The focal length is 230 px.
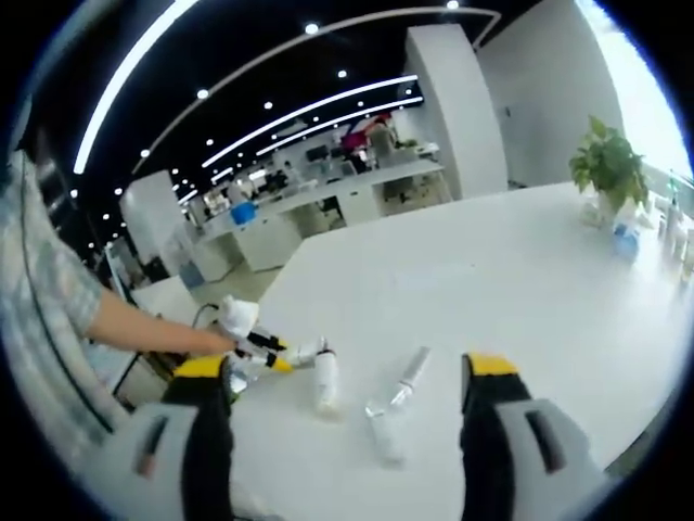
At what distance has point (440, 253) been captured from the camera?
0.65 metres

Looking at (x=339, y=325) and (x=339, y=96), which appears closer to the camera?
(x=339, y=325)

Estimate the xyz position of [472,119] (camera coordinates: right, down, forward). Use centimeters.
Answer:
(138.7, -152.4, 187.3)

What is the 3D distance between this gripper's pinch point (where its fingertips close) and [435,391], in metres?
0.26

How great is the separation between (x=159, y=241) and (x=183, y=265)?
0.68 metres

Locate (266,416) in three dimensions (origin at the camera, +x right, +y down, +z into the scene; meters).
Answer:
(-0.153, 0.302, 0.336)

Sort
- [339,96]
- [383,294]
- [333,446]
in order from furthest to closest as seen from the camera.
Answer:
[339,96] → [383,294] → [333,446]

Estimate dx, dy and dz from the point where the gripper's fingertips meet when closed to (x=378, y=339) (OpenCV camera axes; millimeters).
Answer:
(56, 112, 318)

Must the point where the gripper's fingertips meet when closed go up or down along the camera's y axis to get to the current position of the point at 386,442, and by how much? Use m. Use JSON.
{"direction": "down", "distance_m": 0.189}

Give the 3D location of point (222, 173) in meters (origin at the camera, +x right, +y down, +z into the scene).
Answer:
(-3.125, -2.153, 4.842)

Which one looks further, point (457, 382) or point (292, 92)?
point (292, 92)

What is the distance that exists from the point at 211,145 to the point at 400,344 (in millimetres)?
5374

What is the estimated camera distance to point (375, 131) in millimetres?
3695

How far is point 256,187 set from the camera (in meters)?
4.97

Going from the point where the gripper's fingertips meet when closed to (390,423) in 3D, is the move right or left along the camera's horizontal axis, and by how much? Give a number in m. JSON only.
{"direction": "right", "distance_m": 0.056}

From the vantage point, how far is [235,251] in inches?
142.83

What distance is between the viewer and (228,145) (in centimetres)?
426.2

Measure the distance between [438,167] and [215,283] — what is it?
354.4 centimetres

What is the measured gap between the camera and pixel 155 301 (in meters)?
1.32

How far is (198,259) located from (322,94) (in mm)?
3963

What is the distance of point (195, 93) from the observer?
183.3 cm

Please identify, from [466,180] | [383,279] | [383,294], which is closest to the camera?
[383,294]

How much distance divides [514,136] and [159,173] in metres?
6.11

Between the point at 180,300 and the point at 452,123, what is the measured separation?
3206 millimetres

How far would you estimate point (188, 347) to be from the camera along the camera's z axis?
0.33 metres

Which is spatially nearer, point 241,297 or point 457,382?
point 457,382

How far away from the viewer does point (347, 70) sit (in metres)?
3.01
